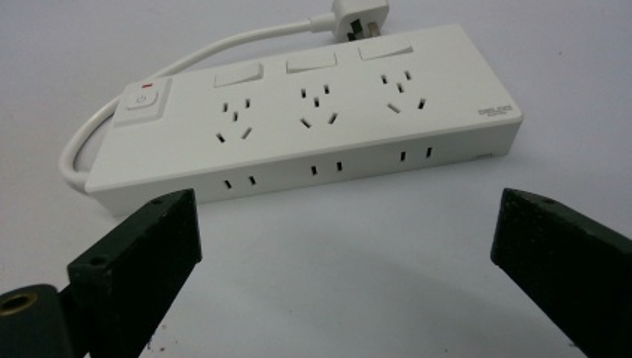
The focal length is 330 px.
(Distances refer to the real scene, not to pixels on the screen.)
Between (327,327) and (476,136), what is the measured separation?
108 mm

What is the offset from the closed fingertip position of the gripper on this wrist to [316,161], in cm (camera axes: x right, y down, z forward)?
(-0.8, -1.5, 4.2)

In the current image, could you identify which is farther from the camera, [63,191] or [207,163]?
[63,191]

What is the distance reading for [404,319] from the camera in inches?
4.89

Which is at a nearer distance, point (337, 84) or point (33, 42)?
point (337, 84)

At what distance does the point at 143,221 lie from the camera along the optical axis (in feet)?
0.238

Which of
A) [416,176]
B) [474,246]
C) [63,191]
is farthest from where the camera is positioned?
[63,191]

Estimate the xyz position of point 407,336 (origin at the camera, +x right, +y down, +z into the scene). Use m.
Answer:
(0.035, 0.059, 0.121)

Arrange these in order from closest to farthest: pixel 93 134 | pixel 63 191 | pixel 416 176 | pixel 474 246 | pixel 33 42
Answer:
pixel 474 246 < pixel 416 176 < pixel 63 191 < pixel 93 134 < pixel 33 42

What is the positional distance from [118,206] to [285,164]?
92 millimetres

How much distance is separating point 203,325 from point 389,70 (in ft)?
0.506

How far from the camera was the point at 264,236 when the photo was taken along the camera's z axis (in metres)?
0.155

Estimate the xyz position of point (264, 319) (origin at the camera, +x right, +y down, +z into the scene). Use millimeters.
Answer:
(-21, 58, 132)

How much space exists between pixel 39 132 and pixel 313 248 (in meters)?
0.226

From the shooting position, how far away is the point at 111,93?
0.247 m

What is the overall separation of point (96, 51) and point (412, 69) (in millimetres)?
283

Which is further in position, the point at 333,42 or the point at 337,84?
the point at 333,42

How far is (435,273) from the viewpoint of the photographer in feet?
0.436

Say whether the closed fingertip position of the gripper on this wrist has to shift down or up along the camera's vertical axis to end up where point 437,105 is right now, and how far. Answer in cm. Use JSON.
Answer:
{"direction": "up", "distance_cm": 4.2}

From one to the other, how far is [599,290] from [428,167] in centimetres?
10.5

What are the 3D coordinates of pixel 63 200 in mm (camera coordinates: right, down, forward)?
(-148, 13, 189)

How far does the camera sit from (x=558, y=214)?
72mm

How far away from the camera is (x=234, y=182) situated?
0.529 ft

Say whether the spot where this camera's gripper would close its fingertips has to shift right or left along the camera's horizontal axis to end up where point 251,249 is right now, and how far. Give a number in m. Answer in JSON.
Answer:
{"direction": "left", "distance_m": 0.039}

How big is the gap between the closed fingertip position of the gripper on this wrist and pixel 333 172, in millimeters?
50

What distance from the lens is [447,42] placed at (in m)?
0.184

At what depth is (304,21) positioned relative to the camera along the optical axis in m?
0.219
